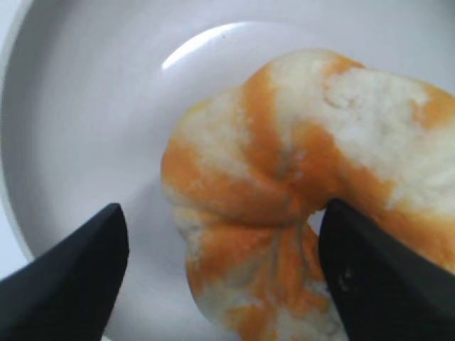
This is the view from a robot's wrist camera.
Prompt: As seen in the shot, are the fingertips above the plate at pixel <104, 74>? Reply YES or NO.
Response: NO.

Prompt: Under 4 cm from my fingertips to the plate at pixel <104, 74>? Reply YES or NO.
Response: NO.

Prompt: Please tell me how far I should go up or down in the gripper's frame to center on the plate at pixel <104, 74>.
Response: 4.1 cm up.

